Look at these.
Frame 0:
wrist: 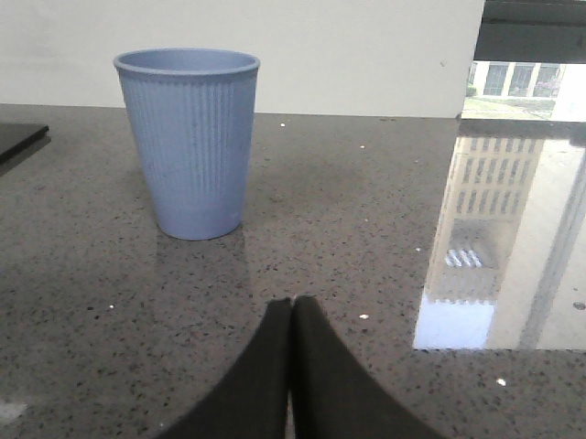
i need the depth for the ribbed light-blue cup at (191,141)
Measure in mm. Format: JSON {"result_mm": 248}
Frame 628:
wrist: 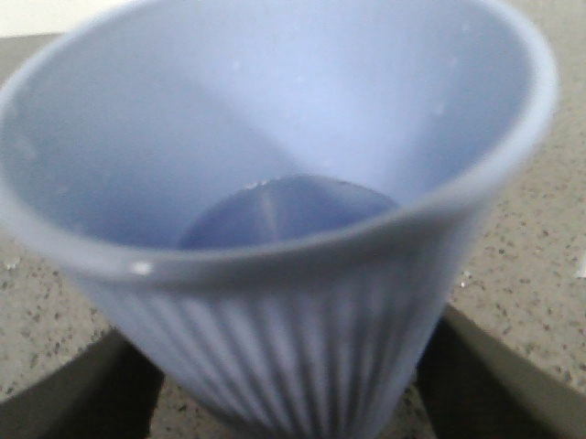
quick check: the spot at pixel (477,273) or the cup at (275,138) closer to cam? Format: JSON {"result": "cup at (275,138)"}
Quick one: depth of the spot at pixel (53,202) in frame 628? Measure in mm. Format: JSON {"result_mm": 72}
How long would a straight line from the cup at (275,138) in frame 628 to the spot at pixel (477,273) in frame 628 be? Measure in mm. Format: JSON {"result_mm": 94}
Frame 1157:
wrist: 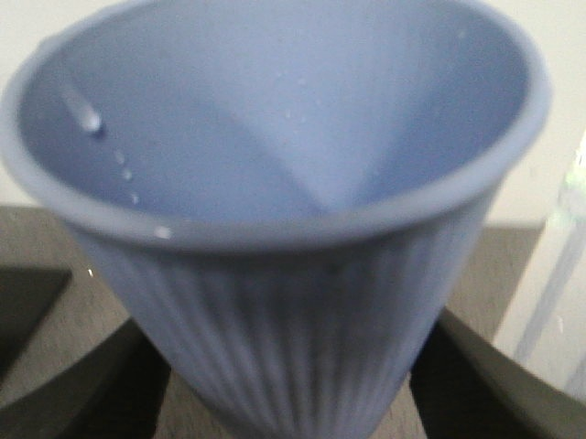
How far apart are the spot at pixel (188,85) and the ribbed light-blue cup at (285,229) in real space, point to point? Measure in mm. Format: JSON {"result_mm": 68}
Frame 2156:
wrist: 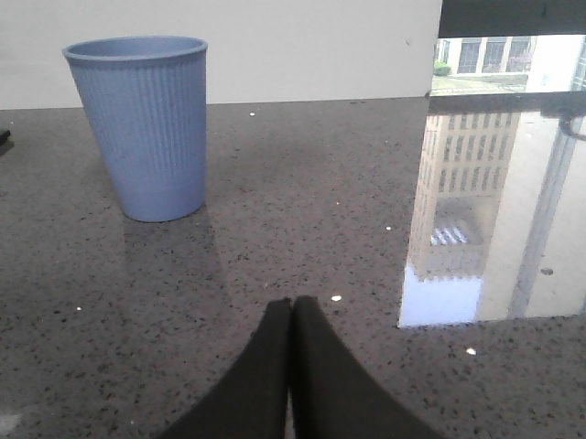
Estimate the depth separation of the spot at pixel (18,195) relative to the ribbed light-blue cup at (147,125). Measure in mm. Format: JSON {"result_mm": 82}
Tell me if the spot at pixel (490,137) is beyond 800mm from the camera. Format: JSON {"result": false}
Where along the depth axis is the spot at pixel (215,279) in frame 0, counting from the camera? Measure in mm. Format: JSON {"result_mm": 252}
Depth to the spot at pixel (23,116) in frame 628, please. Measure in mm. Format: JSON {"result_mm": 70}
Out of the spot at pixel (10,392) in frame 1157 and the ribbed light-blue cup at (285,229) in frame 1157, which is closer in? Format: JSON {"result": "ribbed light-blue cup at (285,229) in frame 1157"}
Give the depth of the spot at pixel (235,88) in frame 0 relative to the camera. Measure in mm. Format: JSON {"result_mm": 244}
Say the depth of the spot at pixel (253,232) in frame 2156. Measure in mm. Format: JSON {"result_mm": 287}
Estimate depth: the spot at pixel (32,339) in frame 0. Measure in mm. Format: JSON {"result_mm": 207}
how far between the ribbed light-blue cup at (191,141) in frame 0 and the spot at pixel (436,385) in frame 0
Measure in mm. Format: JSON {"result_mm": 172}
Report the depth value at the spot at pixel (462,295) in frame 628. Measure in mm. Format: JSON {"result_mm": 161}
